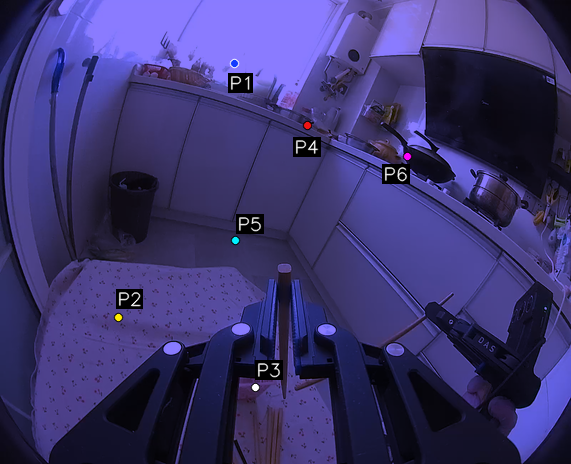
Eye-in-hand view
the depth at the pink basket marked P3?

The camera's distance to the pink basket marked P3 comes out to 30.7cm.

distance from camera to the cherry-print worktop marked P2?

The cherry-print worktop marked P2 sits 35.6cm from the camera.

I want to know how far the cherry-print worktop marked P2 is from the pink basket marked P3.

As the crow flies, the cherry-print worktop marked P2 to the pink basket marked P3 is 33.2cm.

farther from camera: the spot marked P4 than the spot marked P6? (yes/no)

Yes

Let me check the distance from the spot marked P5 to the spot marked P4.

The spot marked P4 lies at a distance from the spot marked P5 of about 88.9cm.

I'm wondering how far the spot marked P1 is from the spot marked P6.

A string stretched from the spot marked P6 to the spot marked P1 would measure 139.4cm.

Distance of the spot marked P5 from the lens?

Seen from the camera, the spot marked P5 lies at a depth of 135.2cm.

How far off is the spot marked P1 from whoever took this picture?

The distance between the lens and the spot marked P1 is 127.8cm.

